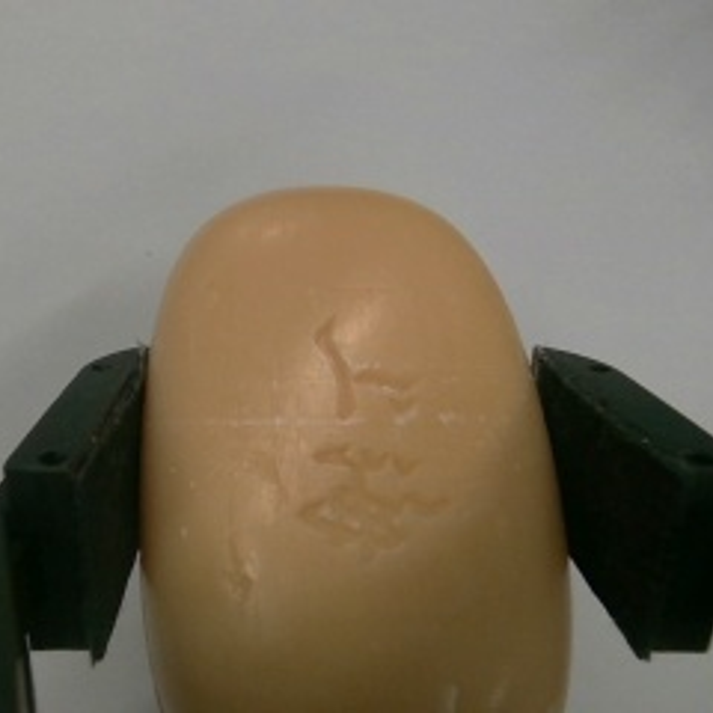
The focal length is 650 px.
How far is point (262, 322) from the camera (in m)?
0.087
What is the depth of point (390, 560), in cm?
7.3
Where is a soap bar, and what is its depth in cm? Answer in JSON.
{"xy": [355, 545], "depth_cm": 7.3}
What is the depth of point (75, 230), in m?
0.182
